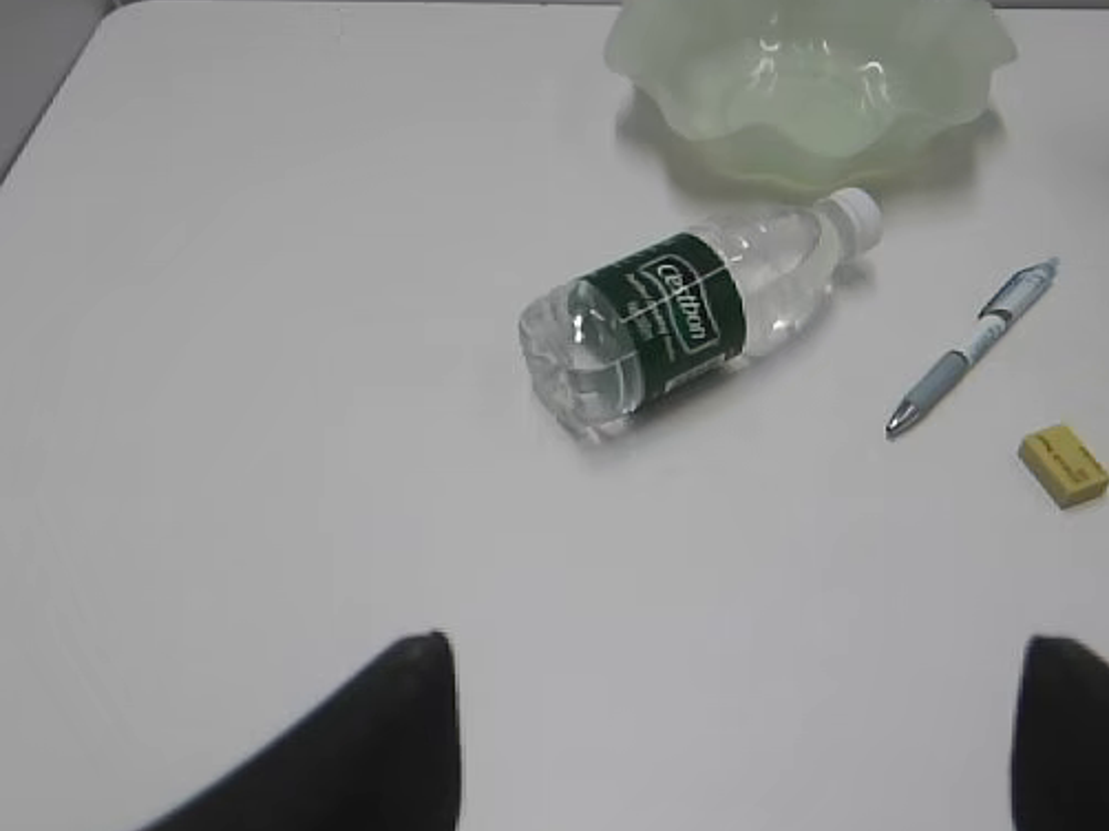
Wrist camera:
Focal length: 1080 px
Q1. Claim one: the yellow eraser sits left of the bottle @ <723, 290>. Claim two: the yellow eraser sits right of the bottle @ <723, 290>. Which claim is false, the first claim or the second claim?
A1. the first claim

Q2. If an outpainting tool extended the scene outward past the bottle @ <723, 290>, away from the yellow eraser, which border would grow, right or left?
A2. left

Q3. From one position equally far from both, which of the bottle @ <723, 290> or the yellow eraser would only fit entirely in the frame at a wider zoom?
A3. the bottle

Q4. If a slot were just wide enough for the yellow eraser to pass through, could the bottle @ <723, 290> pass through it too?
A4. no

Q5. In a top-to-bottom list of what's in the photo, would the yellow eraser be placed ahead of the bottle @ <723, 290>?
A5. no

